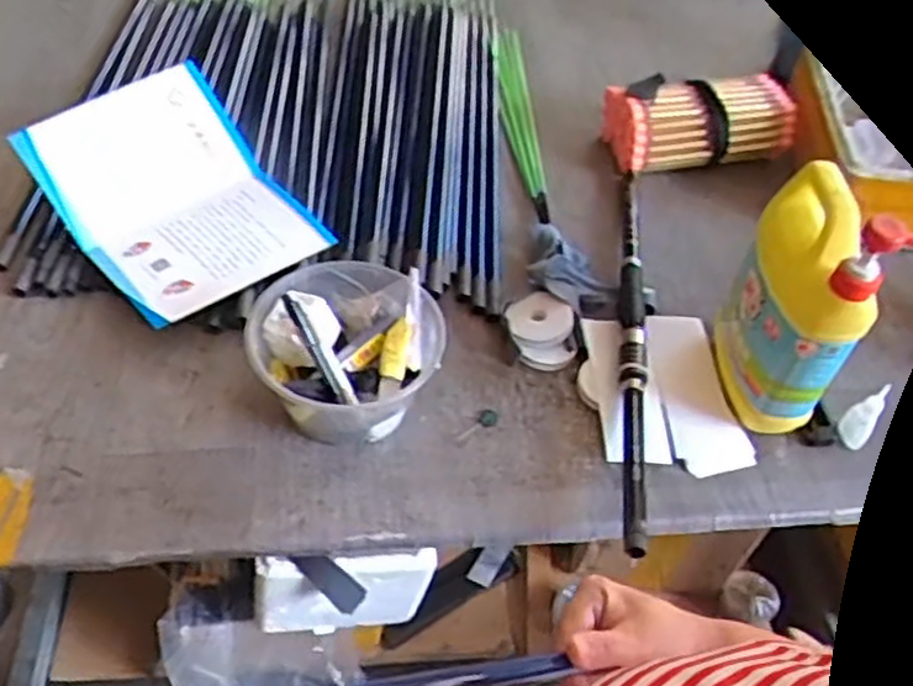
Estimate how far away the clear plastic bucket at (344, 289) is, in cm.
77.1
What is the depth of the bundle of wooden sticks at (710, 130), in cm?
107.9
